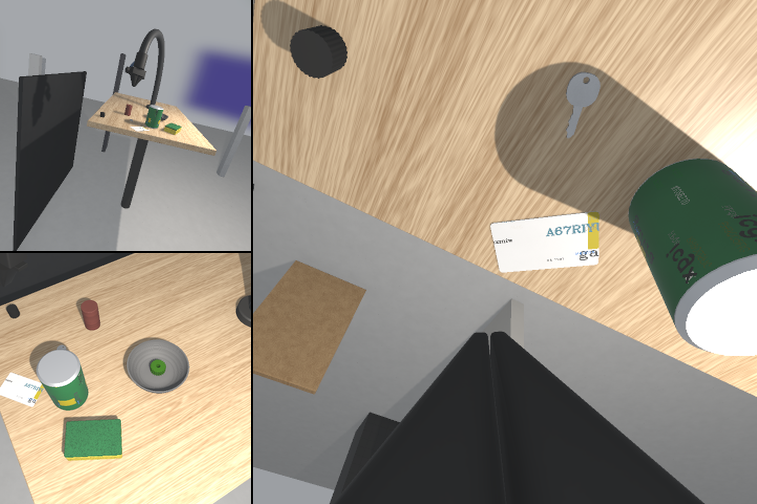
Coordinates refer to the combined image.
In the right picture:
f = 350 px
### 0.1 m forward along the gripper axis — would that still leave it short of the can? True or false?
false

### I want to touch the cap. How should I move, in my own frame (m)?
left 0.088, up 0.076, forward 0.165

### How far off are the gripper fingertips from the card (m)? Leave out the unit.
0.209

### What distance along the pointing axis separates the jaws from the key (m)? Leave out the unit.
0.167

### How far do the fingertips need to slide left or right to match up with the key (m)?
right 0.069

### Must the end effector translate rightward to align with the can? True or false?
true

